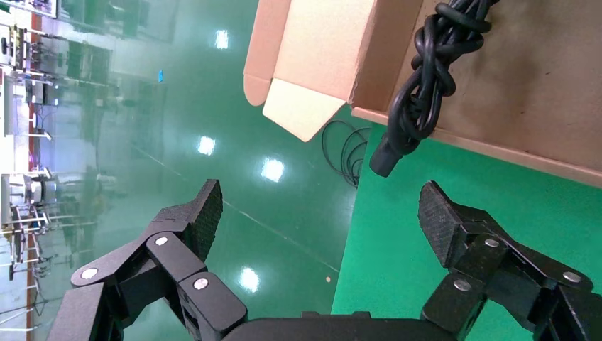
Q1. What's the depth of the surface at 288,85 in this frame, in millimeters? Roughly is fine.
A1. 303 millimetres from the camera.

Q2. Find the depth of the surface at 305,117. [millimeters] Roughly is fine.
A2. Estimated at 261 millimetres.

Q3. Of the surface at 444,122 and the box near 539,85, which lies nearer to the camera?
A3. The box near 539,85 is closer to the camera.

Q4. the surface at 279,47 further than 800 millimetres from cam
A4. Nope

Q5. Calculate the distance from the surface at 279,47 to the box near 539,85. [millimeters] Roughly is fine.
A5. Around 238 millimetres, point to point.

